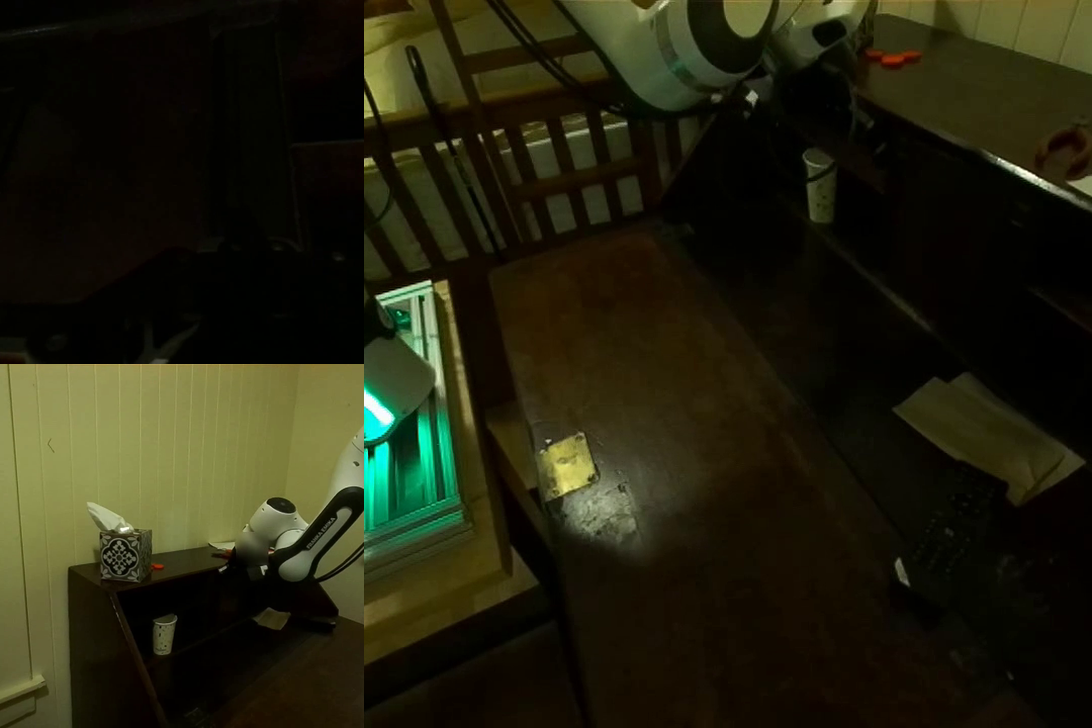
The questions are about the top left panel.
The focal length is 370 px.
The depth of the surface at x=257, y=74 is 265mm.
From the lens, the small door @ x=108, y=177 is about 244mm away.
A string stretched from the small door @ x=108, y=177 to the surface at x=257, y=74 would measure 128mm.
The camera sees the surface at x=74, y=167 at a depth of 253mm.
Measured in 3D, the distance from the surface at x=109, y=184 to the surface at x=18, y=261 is 72mm.
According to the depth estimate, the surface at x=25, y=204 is 242mm from the camera.
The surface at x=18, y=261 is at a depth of 219mm.
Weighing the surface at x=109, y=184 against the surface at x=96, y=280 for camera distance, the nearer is the surface at x=96, y=280.
